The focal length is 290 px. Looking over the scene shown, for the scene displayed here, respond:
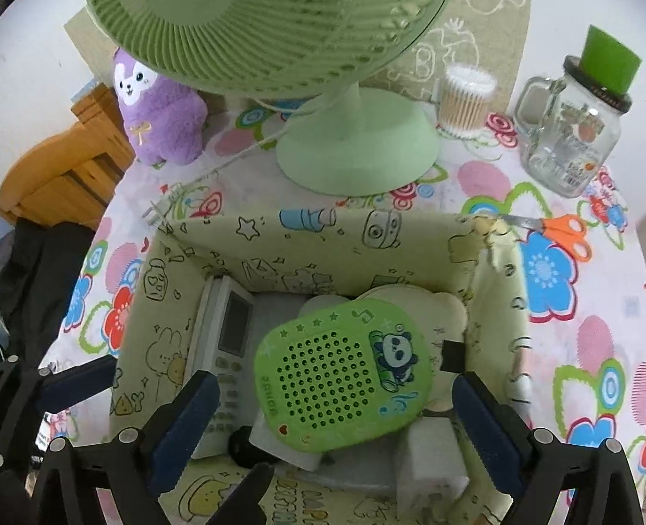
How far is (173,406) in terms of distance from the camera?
79 mm

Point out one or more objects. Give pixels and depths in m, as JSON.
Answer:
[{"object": "white charger", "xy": [432, 465], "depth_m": 0.098}, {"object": "green desk fan", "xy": [355, 146], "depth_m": 0.261}, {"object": "green panda speaker", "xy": [342, 375], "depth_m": 0.136}, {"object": "white remote", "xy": [228, 338], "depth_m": 0.179}, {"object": "cotton-swab jar", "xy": [465, 97], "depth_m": 0.231}, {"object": "purple plush", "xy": [158, 106], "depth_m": 0.262}]

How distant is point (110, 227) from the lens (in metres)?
0.32

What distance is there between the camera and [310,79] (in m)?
0.15

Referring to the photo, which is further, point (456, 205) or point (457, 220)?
point (456, 205)

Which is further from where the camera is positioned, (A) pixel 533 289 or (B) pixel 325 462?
(A) pixel 533 289

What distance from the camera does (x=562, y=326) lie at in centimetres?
17.2

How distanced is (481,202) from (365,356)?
19.0 centimetres

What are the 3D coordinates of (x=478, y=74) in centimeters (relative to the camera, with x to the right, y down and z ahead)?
(15.6, -20.2, 22.3)

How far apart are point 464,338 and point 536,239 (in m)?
0.14

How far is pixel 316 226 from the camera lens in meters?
0.13

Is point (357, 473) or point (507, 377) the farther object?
point (357, 473)

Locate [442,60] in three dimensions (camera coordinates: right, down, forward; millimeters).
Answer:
(137, -247, 262)

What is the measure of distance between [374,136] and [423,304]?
18.2cm

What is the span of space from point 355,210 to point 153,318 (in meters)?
0.12

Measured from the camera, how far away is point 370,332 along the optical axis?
14.2cm

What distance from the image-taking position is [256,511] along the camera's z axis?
70mm

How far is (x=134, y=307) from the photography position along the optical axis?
134 mm
